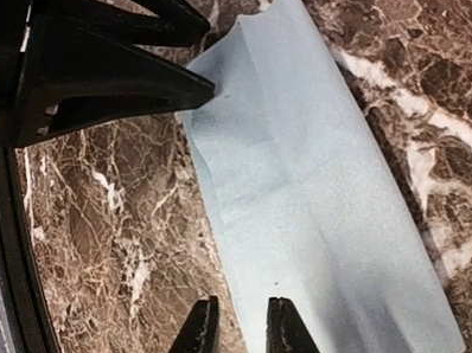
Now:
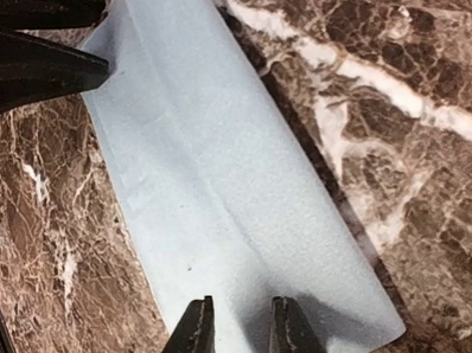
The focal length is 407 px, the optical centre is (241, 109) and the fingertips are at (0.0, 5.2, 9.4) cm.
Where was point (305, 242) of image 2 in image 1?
[387, 264]
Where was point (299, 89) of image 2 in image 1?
[394, 133]
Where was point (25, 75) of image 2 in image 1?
[142, 91]
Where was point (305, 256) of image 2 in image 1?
[384, 277]
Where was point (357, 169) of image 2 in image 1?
[440, 205]
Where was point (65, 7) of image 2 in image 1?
[173, 27]
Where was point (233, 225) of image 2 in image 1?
[324, 250]
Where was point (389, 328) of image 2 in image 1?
[451, 339]
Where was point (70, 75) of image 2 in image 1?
[180, 94]
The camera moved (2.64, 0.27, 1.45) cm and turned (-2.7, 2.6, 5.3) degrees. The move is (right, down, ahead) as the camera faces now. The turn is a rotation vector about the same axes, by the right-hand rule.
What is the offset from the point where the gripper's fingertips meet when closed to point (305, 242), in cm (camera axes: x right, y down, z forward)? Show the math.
In image 1: (387, 264)
Lens distortion: too large to triangulate
Depth by eye ≈ 9.5 cm
Right of the camera = (x - centre x) × depth / focal length = (305 - 241) × 9.5 / 407 = 1.5 cm
Down from the camera = (y - centre y) × depth / focal length = (242 - 109) × 9.5 / 407 = 3.1 cm
From the fingertips = (right, down, depth) - fingertips = (1.5, 3.1, 9.5) - (0.0, 5.2, 9.4) = (1.5, -2.1, 0.1) cm
Would closing now pinch that exact spot? maybe
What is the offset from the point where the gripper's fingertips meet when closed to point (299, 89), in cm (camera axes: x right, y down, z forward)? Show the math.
In image 1: (394, 133)
Lens distortion: too large to triangulate
Depth by eye ≈ 10.5 cm
Right of the camera = (x - centre x) × depth / focal length = (299 - 241) × 10.5 / 407 = 1.5 cm
Down from the camera = (y - centre y) × depth / focal length = (89 - 109) × 10.5 / 407 = -0.5 cm
From the fingertips = (right, down, depth) - fingertips = (1.5, -0.5, 10.5) - (0.0, 5.2, 9.4) = (1.5, -5.7, 1.1) cm
Would closing now pinch that exact spot? no
